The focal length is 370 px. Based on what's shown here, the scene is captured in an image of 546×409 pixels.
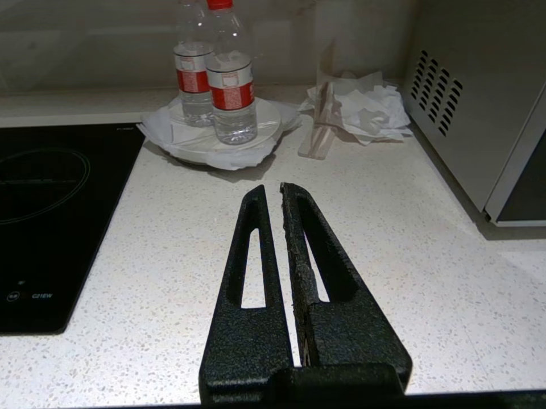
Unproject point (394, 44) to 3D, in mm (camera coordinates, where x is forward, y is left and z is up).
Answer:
(686, -221, 295)

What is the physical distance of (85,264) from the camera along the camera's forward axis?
412 millimetres

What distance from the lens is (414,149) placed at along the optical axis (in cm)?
61.1

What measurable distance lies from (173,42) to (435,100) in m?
0.46

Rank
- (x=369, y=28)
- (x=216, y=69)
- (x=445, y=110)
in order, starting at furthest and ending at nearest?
(x=369, y=28)
(x=445, y=110)
(x=216, y=69)

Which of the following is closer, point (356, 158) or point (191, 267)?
point (191, 267)

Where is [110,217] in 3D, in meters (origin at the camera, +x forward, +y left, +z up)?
(0.477, 0.219, -0.017)

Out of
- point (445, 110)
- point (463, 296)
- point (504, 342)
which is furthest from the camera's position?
point (445, 110)

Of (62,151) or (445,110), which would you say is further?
(62,151)

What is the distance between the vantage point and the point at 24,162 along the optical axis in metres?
0.57

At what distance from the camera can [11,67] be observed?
0.66 metres

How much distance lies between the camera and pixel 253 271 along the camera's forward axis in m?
0.39

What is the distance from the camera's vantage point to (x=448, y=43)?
0.52 m

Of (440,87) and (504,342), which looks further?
(440,87)

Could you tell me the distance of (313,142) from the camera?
0.62 meters

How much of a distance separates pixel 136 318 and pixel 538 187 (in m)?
0.45

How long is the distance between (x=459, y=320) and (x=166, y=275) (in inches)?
12.19

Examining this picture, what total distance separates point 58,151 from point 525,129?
2.149 feet

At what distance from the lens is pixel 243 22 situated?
25.24 inches

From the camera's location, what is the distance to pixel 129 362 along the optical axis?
1.085ft

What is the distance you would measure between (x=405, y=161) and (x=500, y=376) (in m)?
0.34

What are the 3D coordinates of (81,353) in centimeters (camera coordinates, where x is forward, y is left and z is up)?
(33.6, 18.4, -14.2)

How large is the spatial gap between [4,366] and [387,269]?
399 mm
